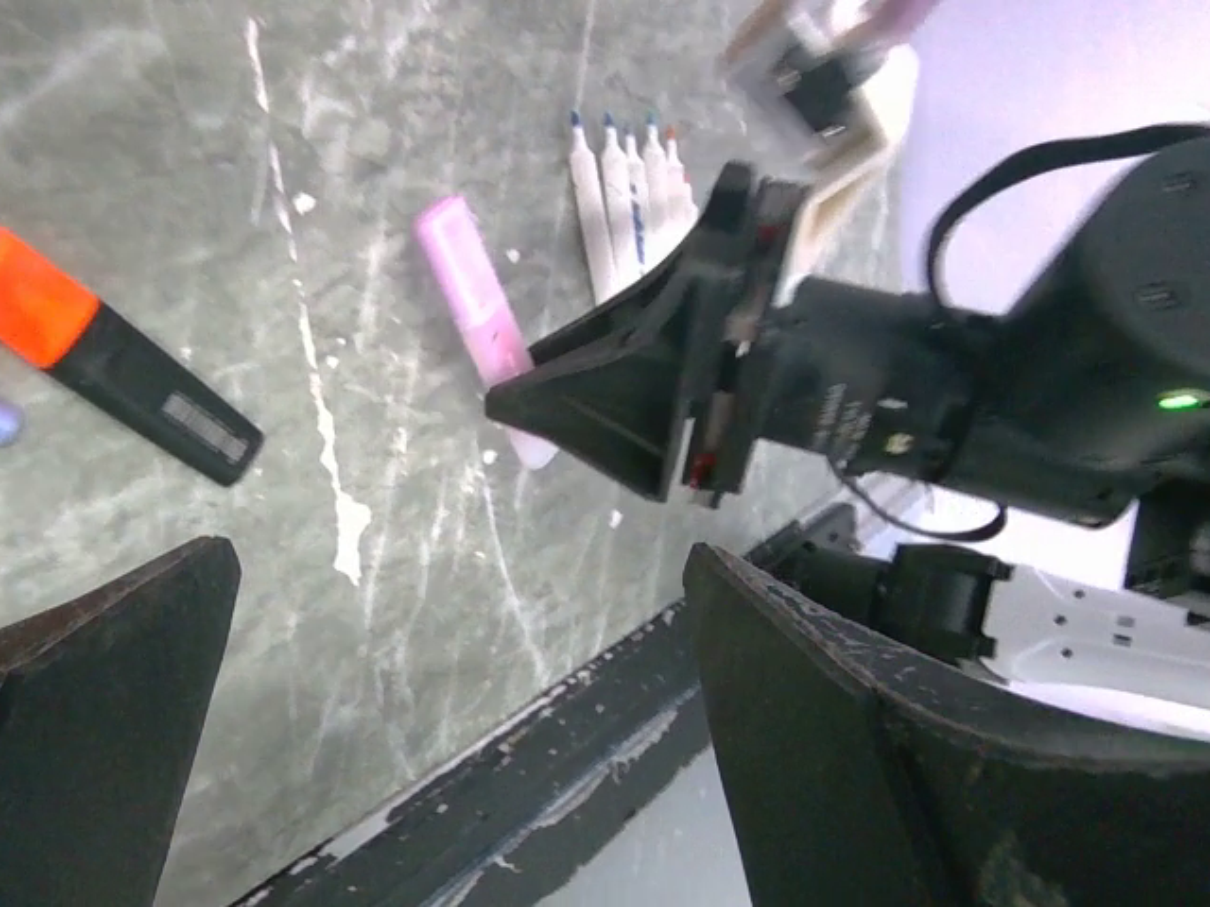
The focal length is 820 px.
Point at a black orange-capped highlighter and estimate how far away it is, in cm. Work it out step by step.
Location: (23, 301)
Edges: (81, 395), (132, 327)
Apparent size = √((132 − 81)² + (395 − 327)²) = 85 px
True size ≈ 2.6 cm
Distance from the camera = focal length × true size / apparent size = 820 × 2.6 / 85 = 25.1 cm
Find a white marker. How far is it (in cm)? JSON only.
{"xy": [585, 169], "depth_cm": 40.4}
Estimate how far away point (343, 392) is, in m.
0.326
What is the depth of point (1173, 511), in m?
0.228
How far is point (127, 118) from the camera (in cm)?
26.0
